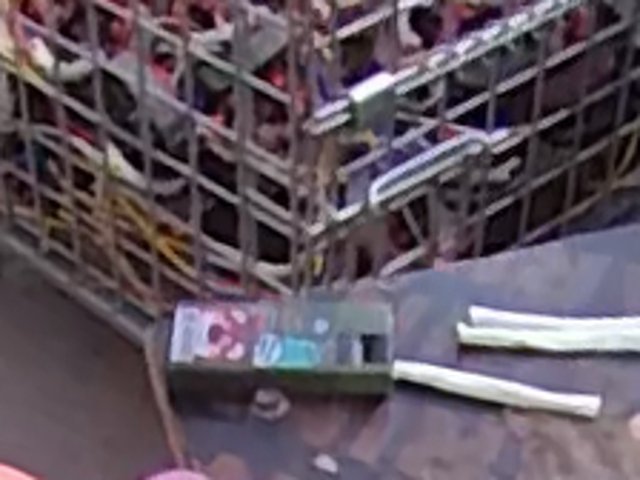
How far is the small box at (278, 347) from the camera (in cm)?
50.4
